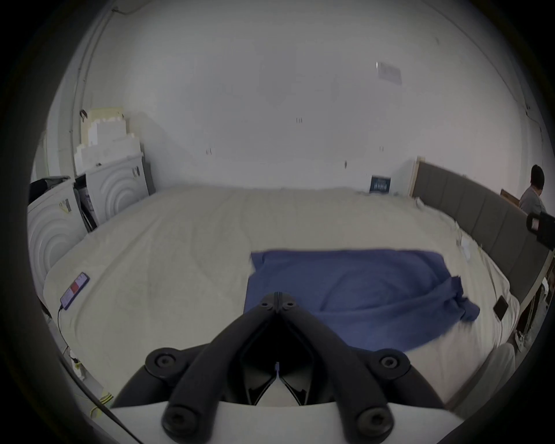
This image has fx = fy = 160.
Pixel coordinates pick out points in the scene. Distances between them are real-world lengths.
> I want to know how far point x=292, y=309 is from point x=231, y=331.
About 3.7 centimetres.
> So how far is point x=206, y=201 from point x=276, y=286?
I get 67.1 centimetres.
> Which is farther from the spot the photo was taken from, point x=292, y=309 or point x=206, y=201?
The farther one is point x=206, y=201.
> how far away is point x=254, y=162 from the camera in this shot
About 109.1 centimetres.
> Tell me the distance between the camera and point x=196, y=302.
Somewhere near 30.9 centimetres.
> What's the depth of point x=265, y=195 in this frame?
Its depth is about 91.6 centimetres.
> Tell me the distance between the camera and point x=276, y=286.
Point x=276, y=286 sits about 36.2 centimetres away.
